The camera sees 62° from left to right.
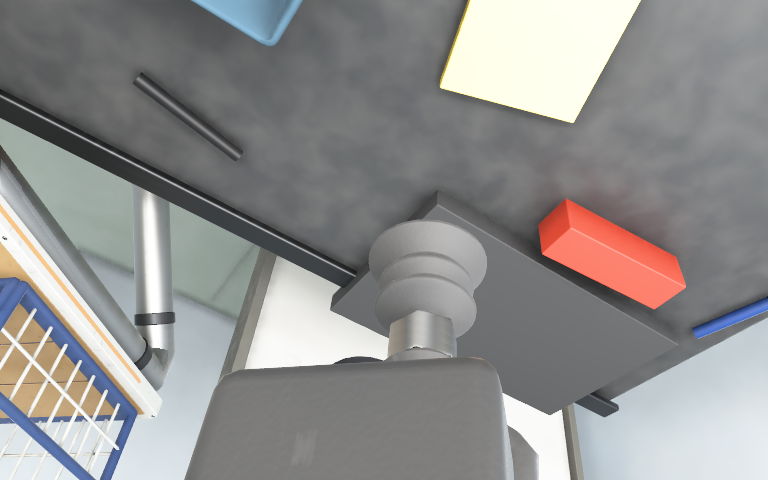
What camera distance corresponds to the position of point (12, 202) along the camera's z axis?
2.145 ft

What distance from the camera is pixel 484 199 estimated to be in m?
0.734

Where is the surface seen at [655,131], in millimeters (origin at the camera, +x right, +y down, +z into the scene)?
(277, -111, 651)

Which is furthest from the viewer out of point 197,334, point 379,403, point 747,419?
point 197,334

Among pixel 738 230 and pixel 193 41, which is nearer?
pixel 193 41

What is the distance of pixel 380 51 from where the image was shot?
0.616 metres

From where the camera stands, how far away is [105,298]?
30.69 inches

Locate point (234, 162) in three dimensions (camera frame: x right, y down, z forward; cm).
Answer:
(-17.0, -8.8, 72.8)

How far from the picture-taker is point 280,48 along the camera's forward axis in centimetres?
62.3

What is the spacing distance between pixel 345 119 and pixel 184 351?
5.420 feet

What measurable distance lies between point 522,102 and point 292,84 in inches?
9.11

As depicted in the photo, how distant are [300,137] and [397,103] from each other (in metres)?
0.116

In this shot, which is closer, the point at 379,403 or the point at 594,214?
the point at 379,403

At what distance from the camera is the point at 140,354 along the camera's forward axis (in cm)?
84.4

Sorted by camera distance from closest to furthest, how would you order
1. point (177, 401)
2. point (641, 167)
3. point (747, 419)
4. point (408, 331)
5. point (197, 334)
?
point (408, 331), point (641, 167), point (747, 419), point (177, 401), point (197, 334)

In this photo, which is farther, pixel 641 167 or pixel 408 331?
pixel 641 167

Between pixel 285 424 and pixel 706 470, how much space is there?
66.04 inches

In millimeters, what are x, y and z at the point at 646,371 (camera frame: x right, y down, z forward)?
(385, 193, 936)

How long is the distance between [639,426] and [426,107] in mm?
1365

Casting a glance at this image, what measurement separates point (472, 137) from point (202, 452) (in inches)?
25.03

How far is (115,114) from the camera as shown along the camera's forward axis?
695 mm

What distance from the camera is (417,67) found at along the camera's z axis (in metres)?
0.624

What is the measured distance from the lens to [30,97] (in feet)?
2.262
